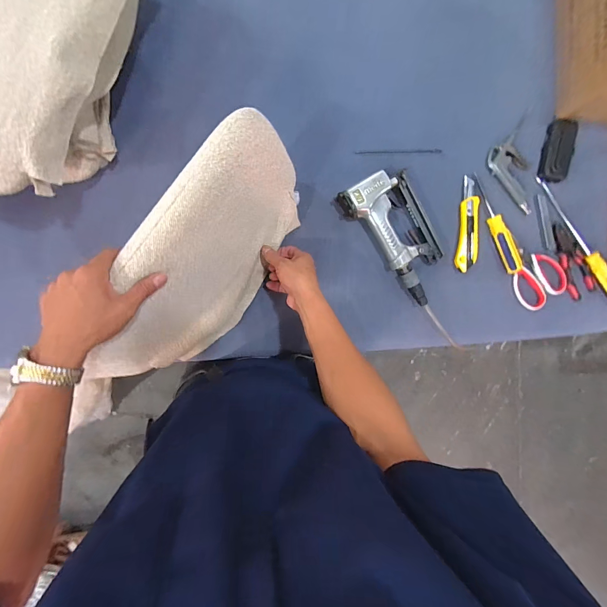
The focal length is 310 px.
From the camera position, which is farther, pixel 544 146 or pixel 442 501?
pixel 544 146

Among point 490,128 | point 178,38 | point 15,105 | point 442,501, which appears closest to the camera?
point 442,501

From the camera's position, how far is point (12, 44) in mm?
363

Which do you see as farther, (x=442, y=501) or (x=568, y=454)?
(x=568, y=454)

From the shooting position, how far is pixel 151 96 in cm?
53.5

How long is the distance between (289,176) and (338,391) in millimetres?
342

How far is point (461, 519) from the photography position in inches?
9.27

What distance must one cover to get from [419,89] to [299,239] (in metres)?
0.357

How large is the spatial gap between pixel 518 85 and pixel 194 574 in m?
0.815

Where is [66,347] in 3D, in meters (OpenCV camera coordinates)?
(-0.240, 0.044, 0.319)

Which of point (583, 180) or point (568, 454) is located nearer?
point (583, 180)

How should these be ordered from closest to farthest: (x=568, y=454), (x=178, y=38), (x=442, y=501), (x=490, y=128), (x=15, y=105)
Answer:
(x=442, y=501) → (x=15, y=105) → (x=178, y=38) → (x=490, y=128) → (x=568, y=454)

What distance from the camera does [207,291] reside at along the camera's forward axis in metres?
0.491

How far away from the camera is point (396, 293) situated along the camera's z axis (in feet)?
2.018

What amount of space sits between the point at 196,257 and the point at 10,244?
39.8cm

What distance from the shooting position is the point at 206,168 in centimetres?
36.7

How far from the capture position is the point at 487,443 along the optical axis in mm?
1470

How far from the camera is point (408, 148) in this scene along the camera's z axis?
0.599m

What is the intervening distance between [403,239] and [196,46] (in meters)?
0.497

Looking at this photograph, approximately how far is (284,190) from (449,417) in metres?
1.340

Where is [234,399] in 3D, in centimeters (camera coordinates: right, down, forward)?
(-9.0, 12.4, 40.9)

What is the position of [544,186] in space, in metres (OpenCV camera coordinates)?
(0.477, -0.232, 0.623)

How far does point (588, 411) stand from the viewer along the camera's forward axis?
1.487 metres
